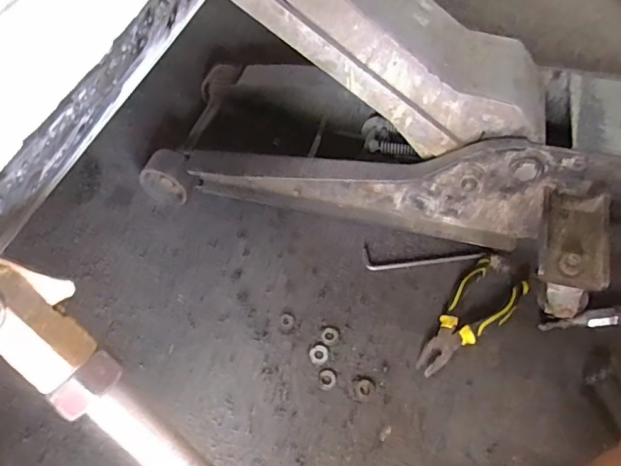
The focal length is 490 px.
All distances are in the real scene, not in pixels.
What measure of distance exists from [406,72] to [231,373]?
422mm

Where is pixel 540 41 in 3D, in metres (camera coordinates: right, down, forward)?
(0.500, -0.416, 1.064)

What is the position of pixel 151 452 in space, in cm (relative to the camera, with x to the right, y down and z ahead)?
(-5.6, 7.7, 17.3)

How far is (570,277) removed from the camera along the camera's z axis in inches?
22.15

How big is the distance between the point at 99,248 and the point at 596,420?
2.340 feet

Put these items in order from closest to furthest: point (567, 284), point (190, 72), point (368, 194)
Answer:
point (567, 284) → point (368, 194) → point (190, 72)

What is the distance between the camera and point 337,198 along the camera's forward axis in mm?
736

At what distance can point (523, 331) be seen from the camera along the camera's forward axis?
630mm

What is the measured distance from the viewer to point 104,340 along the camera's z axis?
2.209ft

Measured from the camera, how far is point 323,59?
1.924ft

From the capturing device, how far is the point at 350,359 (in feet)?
2.02

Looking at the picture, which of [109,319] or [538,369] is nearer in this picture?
[538,369]

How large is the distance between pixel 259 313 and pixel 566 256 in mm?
388

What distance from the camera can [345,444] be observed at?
559 millimetres

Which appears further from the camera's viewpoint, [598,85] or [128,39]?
[598,85]

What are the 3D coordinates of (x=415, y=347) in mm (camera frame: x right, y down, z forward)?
(136, 149, 633)

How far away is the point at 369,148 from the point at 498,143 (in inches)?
8.37

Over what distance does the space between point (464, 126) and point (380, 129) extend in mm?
168

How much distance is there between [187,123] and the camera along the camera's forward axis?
961 millimetres

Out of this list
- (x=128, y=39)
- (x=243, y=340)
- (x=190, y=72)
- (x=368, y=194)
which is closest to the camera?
(x=128, y=39)

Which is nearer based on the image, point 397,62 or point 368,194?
point 397,62

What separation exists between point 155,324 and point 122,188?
0.826 ft

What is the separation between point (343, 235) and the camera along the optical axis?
73.1cm
